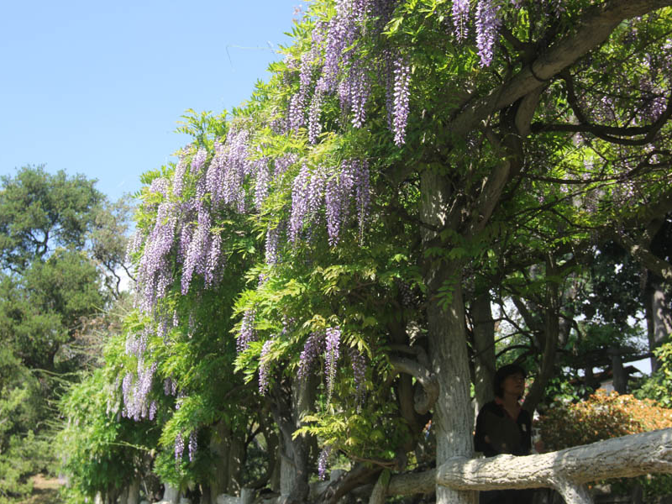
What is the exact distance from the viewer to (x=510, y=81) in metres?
4.34

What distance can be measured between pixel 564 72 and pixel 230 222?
350 centimetres

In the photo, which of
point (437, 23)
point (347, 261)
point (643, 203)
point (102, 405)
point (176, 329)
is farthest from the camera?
point (102, 405)

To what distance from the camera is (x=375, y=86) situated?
491 cm

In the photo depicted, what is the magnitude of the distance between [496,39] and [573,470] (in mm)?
2654

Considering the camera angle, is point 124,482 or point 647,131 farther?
point 124,482

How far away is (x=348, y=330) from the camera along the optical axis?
16.4ft

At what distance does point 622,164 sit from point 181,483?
6833mm

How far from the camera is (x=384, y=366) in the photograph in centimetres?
526

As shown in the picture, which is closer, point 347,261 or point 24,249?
point 347,261

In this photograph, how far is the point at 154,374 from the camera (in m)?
8.73

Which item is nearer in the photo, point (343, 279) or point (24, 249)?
point (343, 279)

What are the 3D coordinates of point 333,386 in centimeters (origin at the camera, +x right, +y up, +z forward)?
(-2, -111, 528)

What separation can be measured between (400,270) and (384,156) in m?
0.90

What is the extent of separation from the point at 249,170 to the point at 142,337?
3.19 metres

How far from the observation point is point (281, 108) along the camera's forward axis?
5.88 meters

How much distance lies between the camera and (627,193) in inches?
249

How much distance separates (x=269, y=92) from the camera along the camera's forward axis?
610cm

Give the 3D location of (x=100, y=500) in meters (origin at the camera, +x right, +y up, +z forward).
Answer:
(-4.75, -5.01, 13.07)

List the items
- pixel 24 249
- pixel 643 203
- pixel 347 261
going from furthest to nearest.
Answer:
pixel 24 249
pixel 643 203
pixel 347 261

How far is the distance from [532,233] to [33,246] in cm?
2842

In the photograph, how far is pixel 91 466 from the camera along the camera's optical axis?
10736 millimetres

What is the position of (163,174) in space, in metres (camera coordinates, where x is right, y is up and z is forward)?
(-2.02, 0.91, 7.54)
